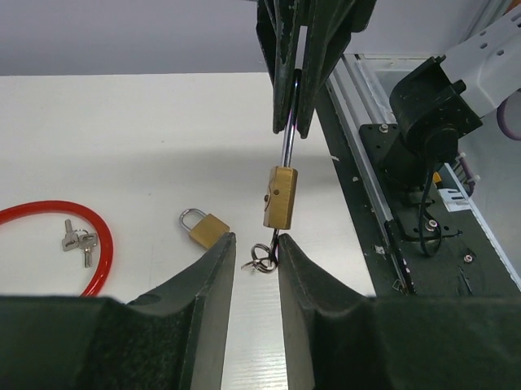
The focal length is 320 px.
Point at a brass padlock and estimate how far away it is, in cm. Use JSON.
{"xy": [280, 197], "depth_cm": 13.1}
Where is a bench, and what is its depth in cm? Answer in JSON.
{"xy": [122, 146], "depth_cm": 44.0}
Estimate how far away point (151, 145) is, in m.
0.445
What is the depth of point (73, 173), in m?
0.408
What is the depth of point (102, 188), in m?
0.397
